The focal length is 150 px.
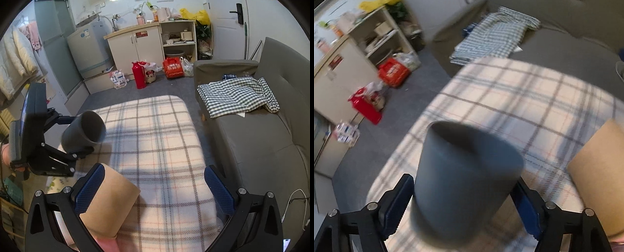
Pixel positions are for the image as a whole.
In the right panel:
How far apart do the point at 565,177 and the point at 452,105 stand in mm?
197

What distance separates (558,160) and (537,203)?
4.06 inches

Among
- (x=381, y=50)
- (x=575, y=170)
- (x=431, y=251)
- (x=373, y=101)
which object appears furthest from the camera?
(x=381, y=50)

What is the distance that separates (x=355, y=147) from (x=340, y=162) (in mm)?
305

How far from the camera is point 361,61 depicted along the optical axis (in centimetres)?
109.0

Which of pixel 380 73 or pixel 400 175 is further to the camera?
pixel 380 73

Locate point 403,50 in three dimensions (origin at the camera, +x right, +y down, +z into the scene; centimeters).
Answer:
(-79.5, -94.7, 156.7)

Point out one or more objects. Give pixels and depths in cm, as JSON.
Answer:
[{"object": "dark grey cup", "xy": [466, 184], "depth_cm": 7.0}]

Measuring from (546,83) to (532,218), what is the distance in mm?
210

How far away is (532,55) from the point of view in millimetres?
556

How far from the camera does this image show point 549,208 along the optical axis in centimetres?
6.8

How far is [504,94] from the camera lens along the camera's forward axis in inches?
8.93

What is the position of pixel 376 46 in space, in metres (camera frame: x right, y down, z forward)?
(-0.961, -0.872, 1.212)

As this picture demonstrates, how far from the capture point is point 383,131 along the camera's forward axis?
1096 mm

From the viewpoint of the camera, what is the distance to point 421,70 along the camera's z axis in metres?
1.389

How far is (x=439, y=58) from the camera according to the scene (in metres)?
0.781

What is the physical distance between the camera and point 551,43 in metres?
0.572

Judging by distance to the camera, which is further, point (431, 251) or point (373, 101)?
point (373, 101)
